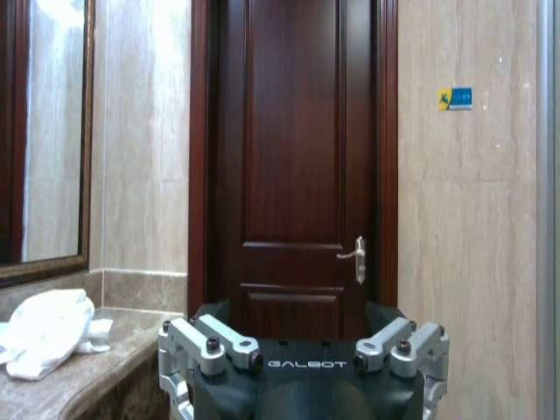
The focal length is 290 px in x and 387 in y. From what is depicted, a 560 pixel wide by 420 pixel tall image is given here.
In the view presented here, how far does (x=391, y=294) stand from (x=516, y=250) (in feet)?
1.513

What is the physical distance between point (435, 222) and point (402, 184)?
0.515ft

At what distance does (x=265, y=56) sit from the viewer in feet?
4.013

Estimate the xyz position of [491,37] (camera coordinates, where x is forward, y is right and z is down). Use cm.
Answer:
(105.5, 76.8, -49.5)

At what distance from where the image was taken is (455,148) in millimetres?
1055

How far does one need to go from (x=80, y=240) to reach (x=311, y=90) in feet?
3.252

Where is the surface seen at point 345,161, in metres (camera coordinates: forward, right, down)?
(1.175, 0.250, -0.165)

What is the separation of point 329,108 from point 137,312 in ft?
3.236

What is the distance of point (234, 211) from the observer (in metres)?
1.220

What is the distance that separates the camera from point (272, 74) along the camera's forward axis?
3.993 feet

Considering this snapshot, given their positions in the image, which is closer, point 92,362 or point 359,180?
point 92,362

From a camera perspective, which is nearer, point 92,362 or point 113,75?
point 92,362

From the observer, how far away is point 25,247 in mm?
1193

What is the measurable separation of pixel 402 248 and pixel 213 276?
2.471ft

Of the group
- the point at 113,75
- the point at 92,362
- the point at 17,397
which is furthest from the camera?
the point at 113,75

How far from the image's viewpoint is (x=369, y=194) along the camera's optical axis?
115.9cm

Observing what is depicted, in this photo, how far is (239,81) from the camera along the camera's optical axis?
1.227m

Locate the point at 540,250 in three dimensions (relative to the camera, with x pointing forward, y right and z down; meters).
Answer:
(1.007, 0.905, 0.095)

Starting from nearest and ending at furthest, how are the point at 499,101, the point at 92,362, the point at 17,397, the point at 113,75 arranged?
the point at 17,397, the point at 92,362, the point at 499,101, the point at 113,75

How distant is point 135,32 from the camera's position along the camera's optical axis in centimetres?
118.6

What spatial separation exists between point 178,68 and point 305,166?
1.983 feet

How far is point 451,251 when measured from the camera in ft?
3.410
